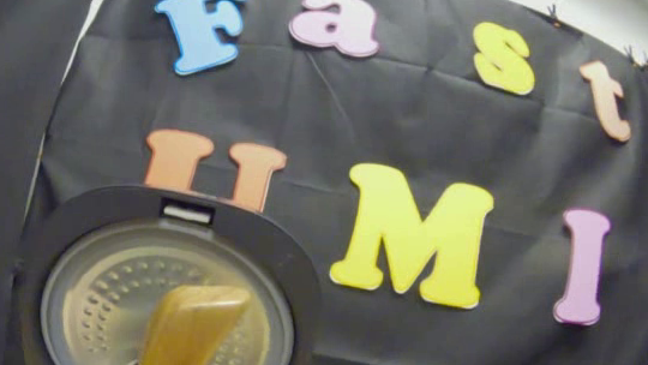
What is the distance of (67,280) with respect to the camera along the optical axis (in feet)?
0.664

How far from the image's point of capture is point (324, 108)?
0.914 metres

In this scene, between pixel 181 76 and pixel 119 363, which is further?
pixel 181 76

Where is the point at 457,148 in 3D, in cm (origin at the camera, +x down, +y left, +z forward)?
(-10.2, -34.5, 92.4)

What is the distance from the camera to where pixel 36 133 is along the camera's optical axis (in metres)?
0.795

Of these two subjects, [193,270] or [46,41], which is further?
[46,41]

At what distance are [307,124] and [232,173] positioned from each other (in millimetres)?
221

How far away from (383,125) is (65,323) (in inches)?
32.83

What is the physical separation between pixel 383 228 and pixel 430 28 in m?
0.676

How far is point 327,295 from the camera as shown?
78.8 centimetres

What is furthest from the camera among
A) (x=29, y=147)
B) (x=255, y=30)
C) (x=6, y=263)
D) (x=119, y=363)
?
(x=255, y=30)

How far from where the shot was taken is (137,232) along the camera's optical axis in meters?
0.213

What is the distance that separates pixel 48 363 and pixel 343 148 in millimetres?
775

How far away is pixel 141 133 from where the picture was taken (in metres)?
0.843

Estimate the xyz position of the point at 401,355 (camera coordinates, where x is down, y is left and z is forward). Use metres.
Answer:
(0.401, -0.203, 0.762)

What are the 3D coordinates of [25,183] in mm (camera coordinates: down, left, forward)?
(-20, 723, 749)

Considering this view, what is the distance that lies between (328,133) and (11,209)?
79.8 centimetres

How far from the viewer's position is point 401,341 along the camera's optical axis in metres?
0.772

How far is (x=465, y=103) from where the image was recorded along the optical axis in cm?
96.1

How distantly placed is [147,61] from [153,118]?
20.9cm

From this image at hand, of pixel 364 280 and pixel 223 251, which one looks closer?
pixel 223 251

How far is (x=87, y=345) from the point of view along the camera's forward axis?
20.4 centimetres

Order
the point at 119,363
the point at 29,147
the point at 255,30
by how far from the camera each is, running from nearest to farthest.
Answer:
the point at 119,363, the point at 29,147, the point at 255,30
